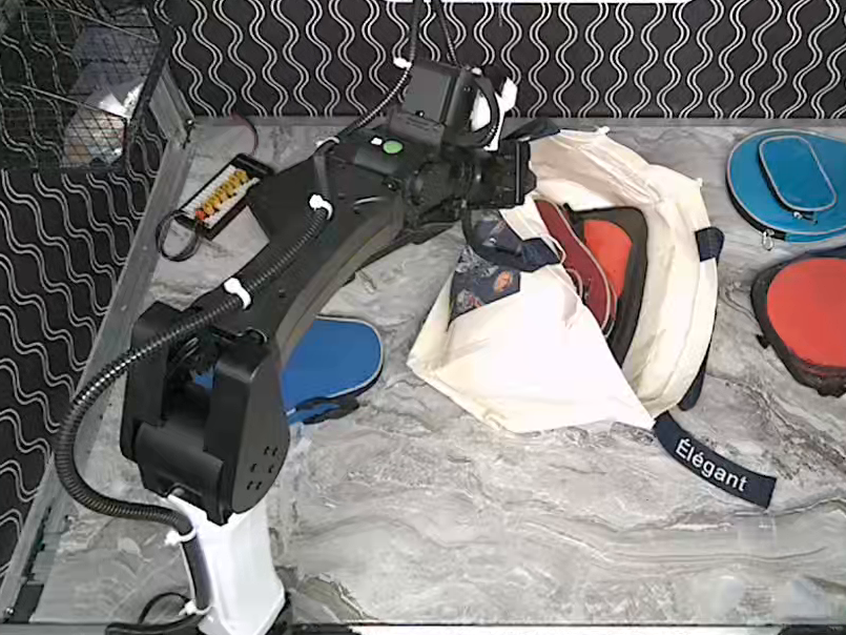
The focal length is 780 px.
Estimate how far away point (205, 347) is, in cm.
51.0
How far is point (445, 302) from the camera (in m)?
0.951
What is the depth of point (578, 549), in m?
0.840
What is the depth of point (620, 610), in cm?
79.8
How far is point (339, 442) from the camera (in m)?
0.912
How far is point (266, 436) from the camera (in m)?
0.507
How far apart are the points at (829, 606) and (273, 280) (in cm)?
66.7
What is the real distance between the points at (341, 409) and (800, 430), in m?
0.540
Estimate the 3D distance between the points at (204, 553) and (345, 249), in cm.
23.7
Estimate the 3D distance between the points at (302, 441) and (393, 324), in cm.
18.0
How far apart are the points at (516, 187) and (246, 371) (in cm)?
35.7
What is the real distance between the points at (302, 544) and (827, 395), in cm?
62.8
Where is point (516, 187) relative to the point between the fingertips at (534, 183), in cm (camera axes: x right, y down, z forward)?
-2.1, 0.7, -11.0
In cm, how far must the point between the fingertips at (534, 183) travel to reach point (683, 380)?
26.7
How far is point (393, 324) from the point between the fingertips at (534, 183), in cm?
28.3
